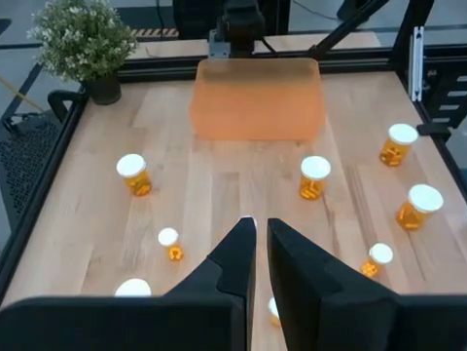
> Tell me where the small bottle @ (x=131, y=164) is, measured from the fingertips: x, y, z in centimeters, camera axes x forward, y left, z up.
(40.2, 17.5, 4.2)
